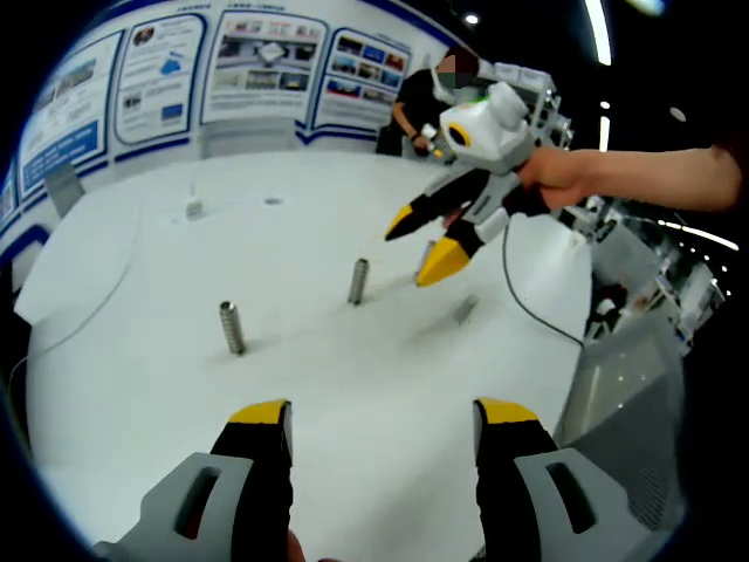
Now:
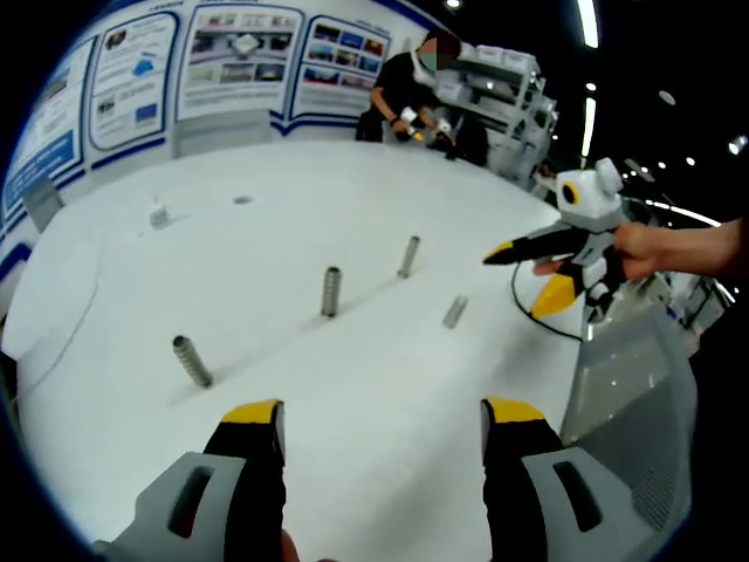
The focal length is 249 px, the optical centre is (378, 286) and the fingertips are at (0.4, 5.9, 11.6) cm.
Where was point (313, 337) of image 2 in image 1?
[339, 322]
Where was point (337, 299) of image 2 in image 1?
[364, 288]
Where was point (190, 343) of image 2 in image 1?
[235, 309]
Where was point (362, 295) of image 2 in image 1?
[385, 287]
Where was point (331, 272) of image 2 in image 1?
[361, 262]
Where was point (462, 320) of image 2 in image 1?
[472, 318]
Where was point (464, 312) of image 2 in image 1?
[473, 310]
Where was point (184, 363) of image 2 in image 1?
[225, 327]
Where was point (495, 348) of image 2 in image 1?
[502, 346]
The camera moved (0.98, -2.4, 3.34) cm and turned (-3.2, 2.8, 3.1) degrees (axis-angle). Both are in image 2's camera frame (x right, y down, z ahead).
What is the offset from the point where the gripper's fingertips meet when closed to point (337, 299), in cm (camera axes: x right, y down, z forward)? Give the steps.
Match in image 1: (364, 288)
Lens distortion: small
With the camera's turn undone = (364, 288) rotated by (3.2, -2.8, -3.1) degrees = (351, 275)
Parallax in y = 275 - 299 = -24 px
Pixels from centre = 275 - 286 = -11 px
Depth = (focal length × move down - pixels from centre × move ahead) / parallax = (249 × (-2.4) - (-11) × 3.34) / (-24) = (-597.6 - (-36.74)) / (-24) = -560.86 / (-24) = 23.4 cm
Right of the camera = (x - centre x) × depth / focal length = (337 - 378) × 23.4 / 249 = -3.9 cm
Down from the camera = (y - centre y) × depth / focal length = (299 - 286) × 23.4 / 249 = 1.2 cm
Offset = (right, down, depth) - fingertips = (-3.9, 1.2, 23.4) - (0.4, 5.9, 11.6) = (-4.3, -4.7, 11.8) cm
Between the fingers? no
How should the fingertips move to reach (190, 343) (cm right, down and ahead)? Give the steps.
Match in image 1: (235, 309)
Lens distortion: too large to triangulate
Depth by eye ≈ 13.1 cm
Right of the camera ≈ -12.9 cm
Down from the camera ≈ 3.9 cm
Offset = (right, down, depth) - fingertips = (-12.9, 3.9, 13.1) - (0.4, 5.9, 11.6) = (-13.3, -2.0, 1.5) cm
Between the fingers? no
